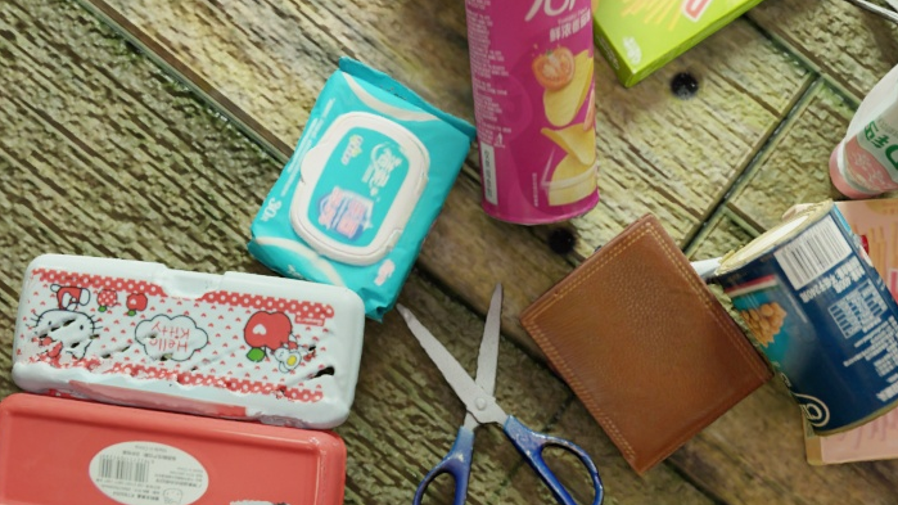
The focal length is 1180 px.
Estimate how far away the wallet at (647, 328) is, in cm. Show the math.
Endpoints: (582, 263), (707, 427)
Actual size ≈ 12.0 cm
Size in the image = sqrt((707 - 582)^2 + (427 - 263)^2) = 206 px
Distance = focal length * actual size / size in the image = 1180 * 12.0 / 206 = 68.7 cm
